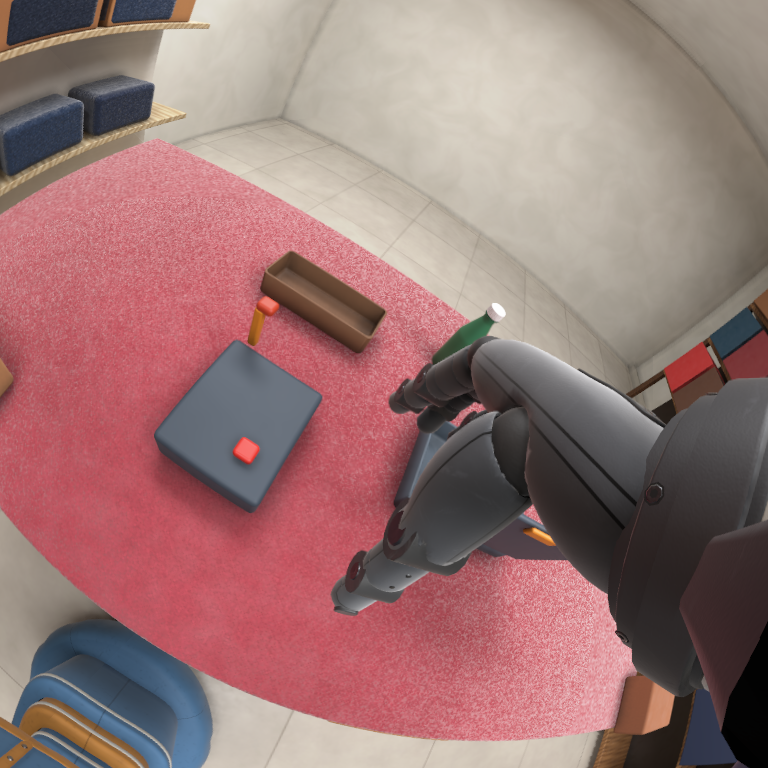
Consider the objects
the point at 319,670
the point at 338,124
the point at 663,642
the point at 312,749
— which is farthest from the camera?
the point at 338,124

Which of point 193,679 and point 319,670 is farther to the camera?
point 193,679

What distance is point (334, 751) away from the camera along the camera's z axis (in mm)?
680

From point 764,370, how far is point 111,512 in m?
3.028

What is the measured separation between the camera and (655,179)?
2.041 meters

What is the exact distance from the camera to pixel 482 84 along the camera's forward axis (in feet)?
6.898

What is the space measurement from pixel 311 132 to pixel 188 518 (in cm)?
384.1

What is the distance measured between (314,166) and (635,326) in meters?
3.711

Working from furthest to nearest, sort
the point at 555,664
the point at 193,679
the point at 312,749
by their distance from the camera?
the point at 312,749, the point at 193,679, the point at 555,664

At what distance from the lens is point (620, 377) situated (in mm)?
3213

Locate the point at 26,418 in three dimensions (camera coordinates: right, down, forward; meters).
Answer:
(-0.483, 0.047, 0.280)

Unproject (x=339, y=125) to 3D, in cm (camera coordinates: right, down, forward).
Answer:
(-45.2, -262.7, 277.8)

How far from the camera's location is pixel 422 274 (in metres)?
2.250

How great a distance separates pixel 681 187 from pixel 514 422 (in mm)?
3782

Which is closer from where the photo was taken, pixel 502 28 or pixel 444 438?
pixel 444 438

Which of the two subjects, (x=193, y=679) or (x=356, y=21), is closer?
(x=193, y=679)

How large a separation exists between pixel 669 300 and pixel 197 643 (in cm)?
430.8

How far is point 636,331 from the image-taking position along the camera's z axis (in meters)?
3.170

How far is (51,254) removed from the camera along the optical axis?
38.9 cm

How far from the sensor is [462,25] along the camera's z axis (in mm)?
1721

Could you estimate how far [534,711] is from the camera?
1.212 ft

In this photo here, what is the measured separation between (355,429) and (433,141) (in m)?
3.221

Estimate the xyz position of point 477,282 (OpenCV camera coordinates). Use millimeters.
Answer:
(740, -804, 2568)
